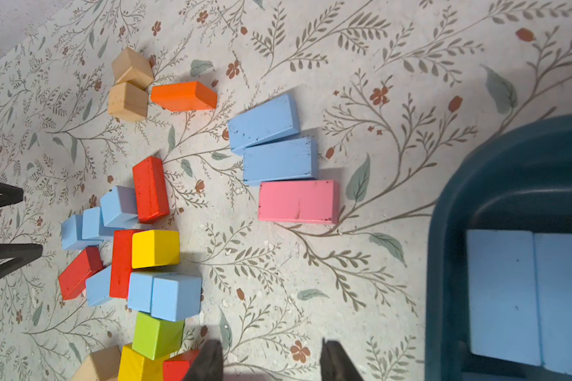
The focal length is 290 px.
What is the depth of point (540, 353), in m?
0.137
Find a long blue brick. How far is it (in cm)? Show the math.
Position in the image: (267, 122)
Edges: (229, 136), (296, 111)
Apparent span = √((296 − 229)² + (136 − 111)²) = 72 px
True span ≈ 6.2 cm
Depth = focal length × true span ÷ apparent span = 290 × 6.2 ÷ 72 = 25.0 cm
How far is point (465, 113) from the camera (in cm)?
18.2
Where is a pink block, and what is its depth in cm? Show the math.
Position in the image: (293, 201)
Edges: (259, 202), (338, 202)
Apparent span = 338 − 259 = 79 px
True span ≈ 6.2 cm
Depth = focal length × true span ÷ apparent span = 290 × 6.2 ÷ 79 = 22.8 cm
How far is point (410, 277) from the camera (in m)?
0.184
